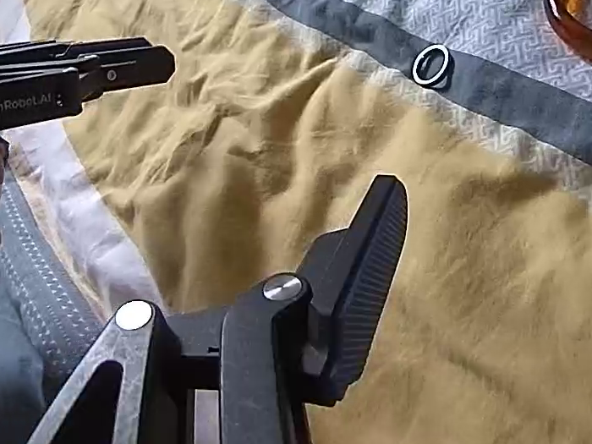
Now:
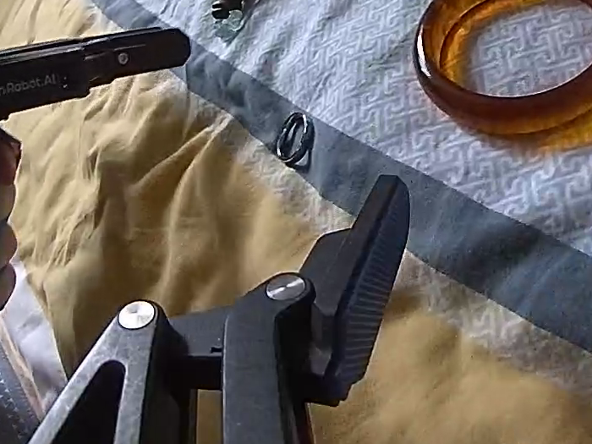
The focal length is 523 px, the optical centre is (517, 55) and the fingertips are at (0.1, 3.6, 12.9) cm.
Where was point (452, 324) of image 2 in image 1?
[582, 198]
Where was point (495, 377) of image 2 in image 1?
out of view
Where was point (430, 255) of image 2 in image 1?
[569, 146]
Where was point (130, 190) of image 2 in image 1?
[254, 109]
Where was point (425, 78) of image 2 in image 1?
[558, 21]
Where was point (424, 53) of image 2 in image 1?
[555, 4]
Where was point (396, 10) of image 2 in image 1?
out of view
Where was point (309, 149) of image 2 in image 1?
[448, 74]
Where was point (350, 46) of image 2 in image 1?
out of view
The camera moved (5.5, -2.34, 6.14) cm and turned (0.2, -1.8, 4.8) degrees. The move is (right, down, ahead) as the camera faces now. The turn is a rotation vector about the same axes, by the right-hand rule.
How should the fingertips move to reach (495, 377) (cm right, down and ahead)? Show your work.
In image 1: out of view, so can't triangulate
Depth by eye: about 11.8 cm
Right of the camera: about -0.6 cm
Down from the camera: about 8.4 cm
Offset = (right, down, depth) - fingertips = (-0.6, 8.4, 11.8) - (0.1, 3.6, 12.9) = (-0.7, 4.8, -1.1) cm
Between the fingers? no
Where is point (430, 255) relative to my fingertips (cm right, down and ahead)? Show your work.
In image 1: (569, 146)
Lens distortion: large, but it has little effect on this depth
Without the rotation = (569, 146) rotated by (-0.2, 1.8, -4.8) degrees = (593, 143)
Parallax in x = 593 - 430 = 163 px
Pixels from centre = 593 - 517 = 76 px
Depth = (focal length * move right - pixels from centre * move ahead) / parallax = (523 * 5.5 - 76 * 6.14) / 163 = (2876.5 - 466.64) / 163 = 2409.86 / 163 = 14.8 cm
Right of the camera: about -2.6 cm
Down from the camera: about 6.0 cm
Offset = (right, down, depth) - fingertips = (-2.6, 6.0, 14.8) - (0.1, 3.6, 12.9) = (-2.7, 2.4, 1.9) cm
Between the fingers? no
